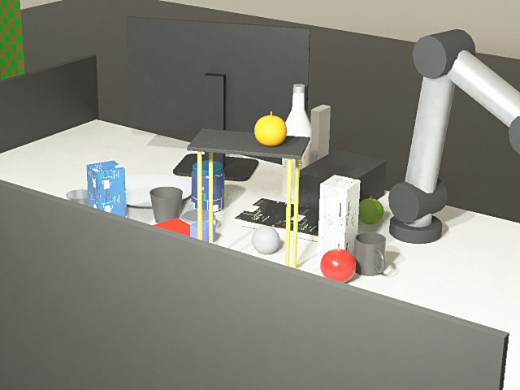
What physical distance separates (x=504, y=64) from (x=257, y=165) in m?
3.98

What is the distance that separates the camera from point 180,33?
305.0 centimetres

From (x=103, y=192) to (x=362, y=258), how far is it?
622mm

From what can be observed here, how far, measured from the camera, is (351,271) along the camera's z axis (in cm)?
246.9

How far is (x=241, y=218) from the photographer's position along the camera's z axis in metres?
2.80

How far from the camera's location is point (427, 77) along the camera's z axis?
8.344ft

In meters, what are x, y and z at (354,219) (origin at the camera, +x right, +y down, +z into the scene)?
(0.217, 0.057, 2.560)

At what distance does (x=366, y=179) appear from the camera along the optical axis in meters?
2.88

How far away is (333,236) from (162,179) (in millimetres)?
677

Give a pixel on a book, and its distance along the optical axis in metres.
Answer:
(276, 218), 2.795 metres

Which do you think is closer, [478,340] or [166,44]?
[478,340]

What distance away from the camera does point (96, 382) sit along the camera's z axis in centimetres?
229.5

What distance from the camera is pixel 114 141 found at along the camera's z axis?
3383 millimetres

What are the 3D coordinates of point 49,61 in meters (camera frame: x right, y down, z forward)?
(-1.266, -0.803, 6.711)

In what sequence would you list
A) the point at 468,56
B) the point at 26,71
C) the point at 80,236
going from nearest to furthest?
the point at 80,236 → the point at 468,56 → the point at 26,71

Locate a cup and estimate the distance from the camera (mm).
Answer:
(166, 203), 2758 mm

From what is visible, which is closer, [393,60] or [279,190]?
[279,190]

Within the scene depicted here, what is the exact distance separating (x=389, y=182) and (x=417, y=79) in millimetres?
1728

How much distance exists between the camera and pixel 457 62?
2.51m
